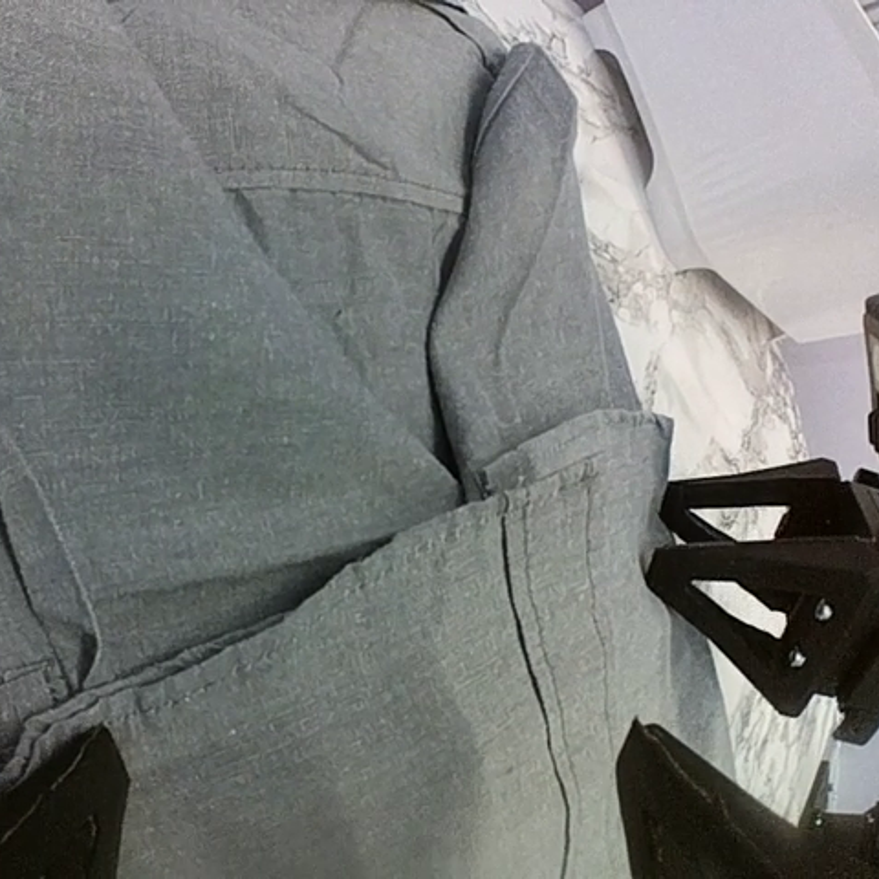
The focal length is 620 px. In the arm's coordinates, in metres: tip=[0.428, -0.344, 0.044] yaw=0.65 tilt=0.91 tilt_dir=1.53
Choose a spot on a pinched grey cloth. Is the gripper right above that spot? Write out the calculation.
Pinched grey cloth: pixel (233, 447)
Spot straight below the gripper: (309, 751)
Error right in the picture ≈ -0.014 m
Error up in the picture ≈ 0.057 m
Picture right, in the arm's axes = (cos(yaw), sin(yaw)) = (cos(0.65), sin(0.65)) = (0.796, 0.605)
Picture up, in the arm's axes = (-sin(yaw), cos(yaw)) = (-0.605, 0.796)
Move = error right · picture right + error up · picture up = -0.014 · (0.796, 0.605) + 0.057 · (-0.605, 0.796) = (-0.046, 0.037) m
Target = tip + move = (0.428, -0.344) + (-0.046, 0.037) = (0.382, -0.307) m
Distance to move = √((-0.046)² + 0.037²) = 0.059 m
Lined up (within 0.02 m)? 0.059 ≥ 0.02, so no
